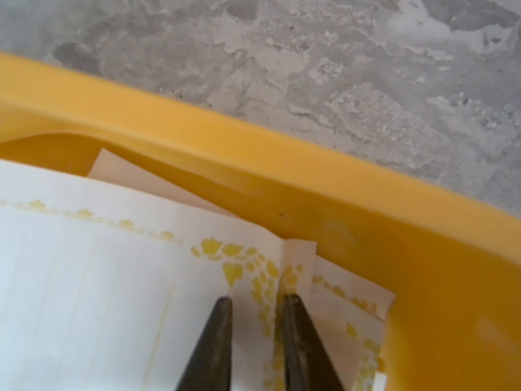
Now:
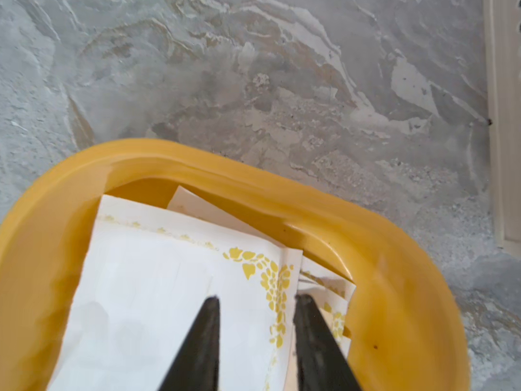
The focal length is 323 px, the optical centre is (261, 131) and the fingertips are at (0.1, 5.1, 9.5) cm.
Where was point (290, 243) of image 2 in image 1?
[295, 233]
